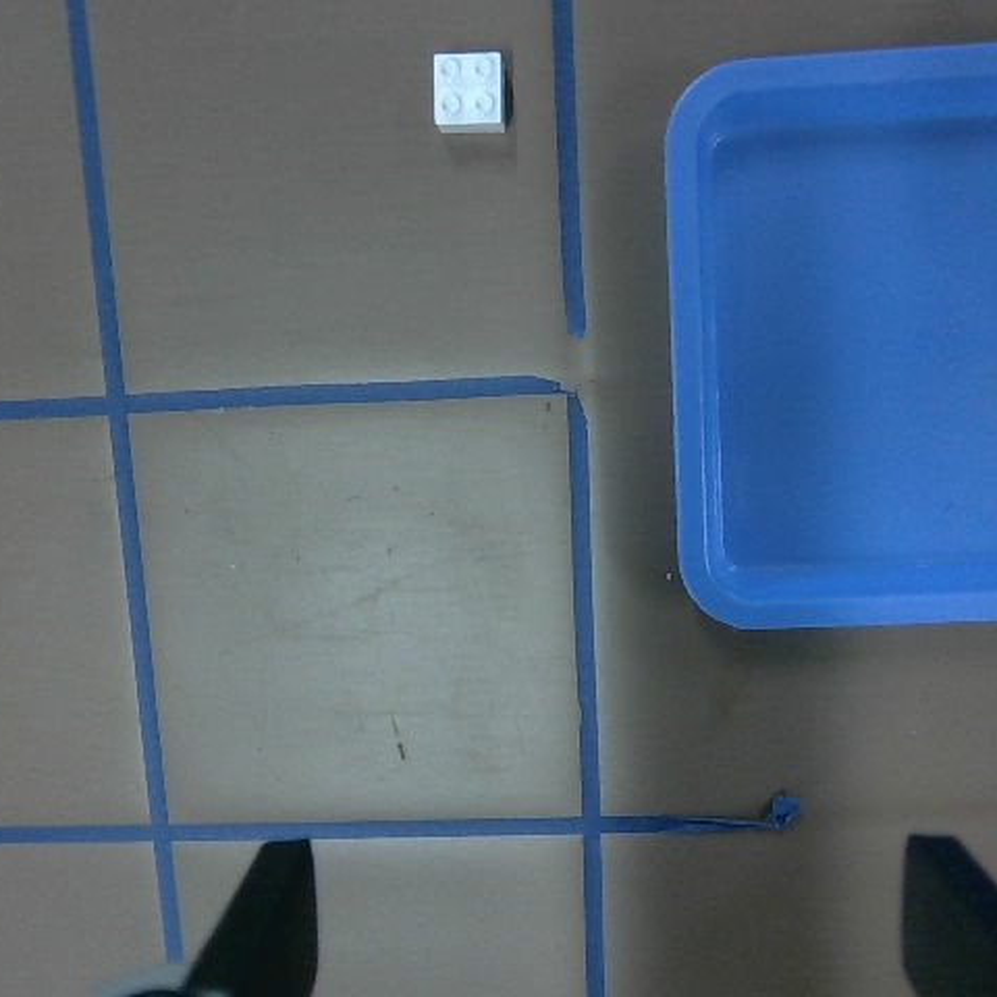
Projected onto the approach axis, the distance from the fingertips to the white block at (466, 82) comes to 33.1 cm.
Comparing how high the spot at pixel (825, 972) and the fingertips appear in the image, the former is lower.
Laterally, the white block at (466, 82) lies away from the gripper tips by 5.0 cm to the left.
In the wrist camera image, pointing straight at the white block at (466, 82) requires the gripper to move up.
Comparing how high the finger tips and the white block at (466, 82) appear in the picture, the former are lower.
